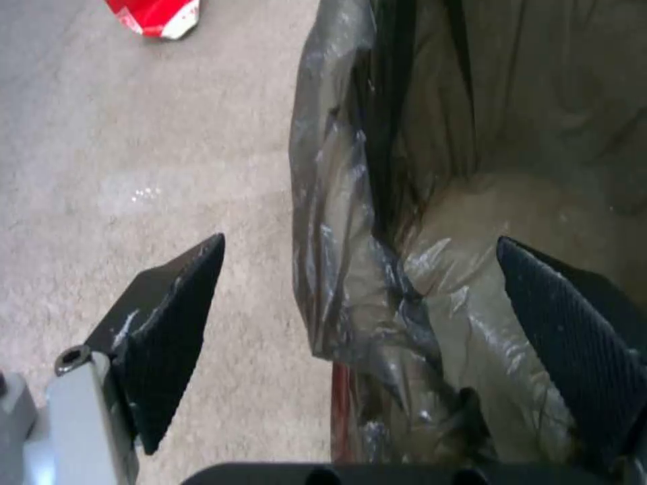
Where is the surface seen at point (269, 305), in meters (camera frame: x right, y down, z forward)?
(-0.055, 0.045, 0.338)

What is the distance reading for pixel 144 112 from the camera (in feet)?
1.458

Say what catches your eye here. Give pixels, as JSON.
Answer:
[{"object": "crinkled dark bag", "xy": [351, 222]}]

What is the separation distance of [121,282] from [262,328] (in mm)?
164

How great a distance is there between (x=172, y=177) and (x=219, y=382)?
204 millimetres

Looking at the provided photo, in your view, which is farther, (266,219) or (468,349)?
(266,219)

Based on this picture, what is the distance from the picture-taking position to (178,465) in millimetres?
288

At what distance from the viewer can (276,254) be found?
1.176 ft

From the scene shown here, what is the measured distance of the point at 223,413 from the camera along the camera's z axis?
0.302 meters

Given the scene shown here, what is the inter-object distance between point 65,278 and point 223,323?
0.617 ft

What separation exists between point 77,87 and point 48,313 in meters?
0.264

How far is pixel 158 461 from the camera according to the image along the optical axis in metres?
0.292

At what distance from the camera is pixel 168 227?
380mm

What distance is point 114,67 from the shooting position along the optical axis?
1.576 ft

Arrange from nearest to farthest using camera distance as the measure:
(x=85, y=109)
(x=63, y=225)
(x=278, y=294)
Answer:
(x=278, y=294)
(x=63, y=225)
(x=85, y=109)

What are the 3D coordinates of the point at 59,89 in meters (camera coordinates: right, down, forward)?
(-0.378, -0.169, 0.469)

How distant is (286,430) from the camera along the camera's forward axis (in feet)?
0.964

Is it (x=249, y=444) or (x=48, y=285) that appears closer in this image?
(x=249, y=444)
